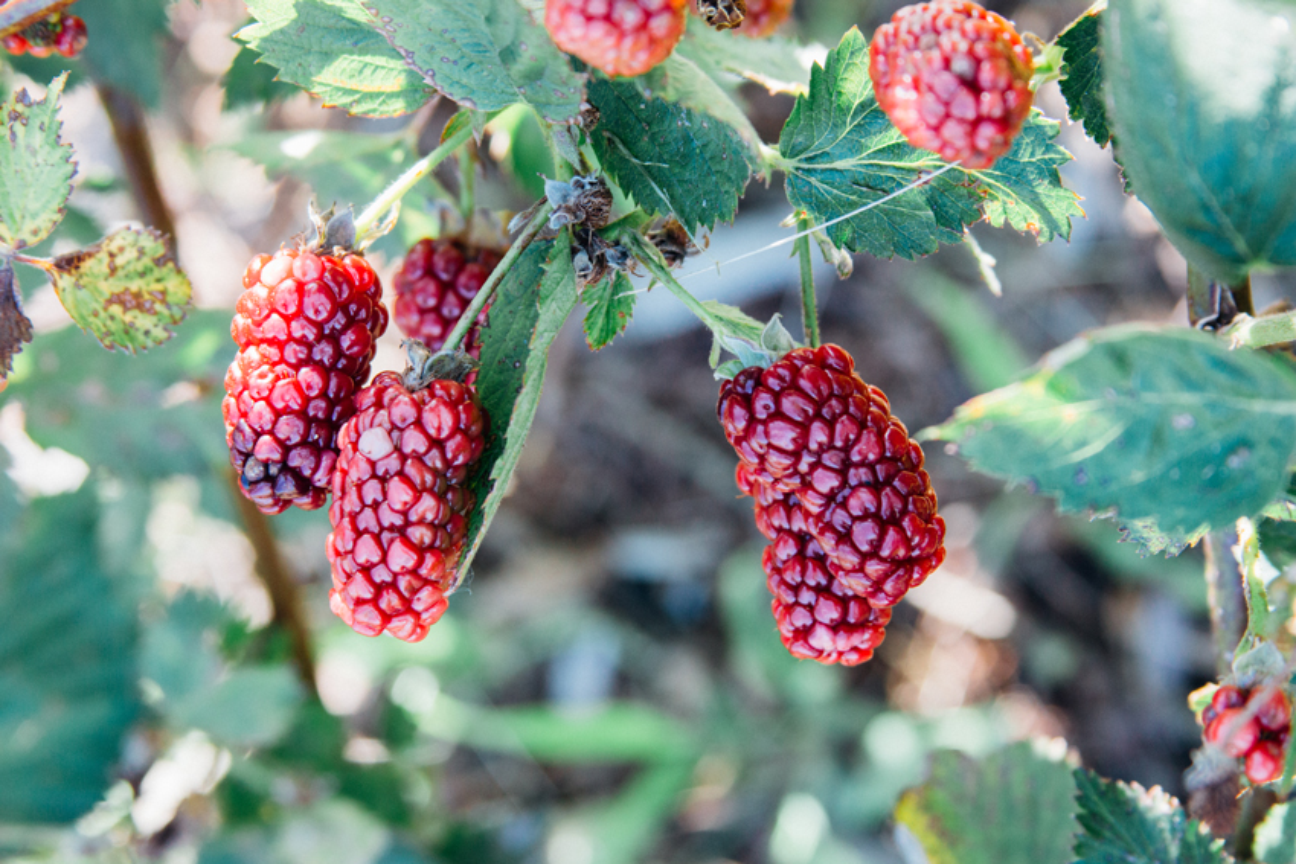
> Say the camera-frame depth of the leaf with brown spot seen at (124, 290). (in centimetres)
14 cm.
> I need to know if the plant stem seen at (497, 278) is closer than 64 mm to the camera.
No.
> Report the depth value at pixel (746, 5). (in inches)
5 in.
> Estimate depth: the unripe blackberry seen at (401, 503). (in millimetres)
120 mm.
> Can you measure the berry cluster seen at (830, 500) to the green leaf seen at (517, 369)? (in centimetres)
4 cm.
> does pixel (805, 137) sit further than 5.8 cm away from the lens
Yes.
